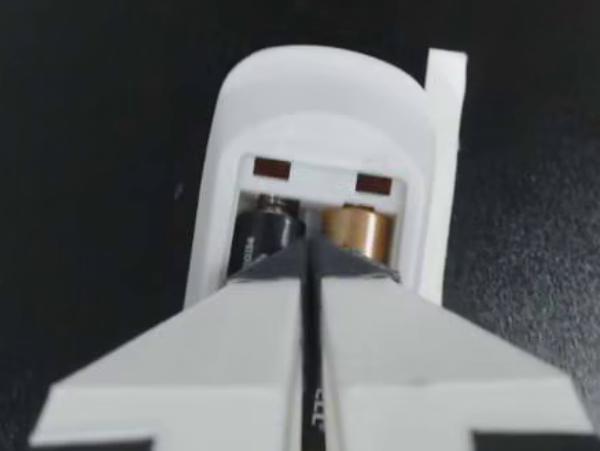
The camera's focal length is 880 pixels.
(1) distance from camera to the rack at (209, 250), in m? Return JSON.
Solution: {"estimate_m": null}
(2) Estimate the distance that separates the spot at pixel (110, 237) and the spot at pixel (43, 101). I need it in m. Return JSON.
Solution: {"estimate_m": 0.033}
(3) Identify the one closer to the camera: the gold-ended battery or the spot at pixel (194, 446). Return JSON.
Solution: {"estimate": "spot at pixel (194, 446)"}
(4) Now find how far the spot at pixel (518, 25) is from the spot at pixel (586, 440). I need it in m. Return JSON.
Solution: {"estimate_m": 0.150}
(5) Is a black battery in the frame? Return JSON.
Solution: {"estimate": true}
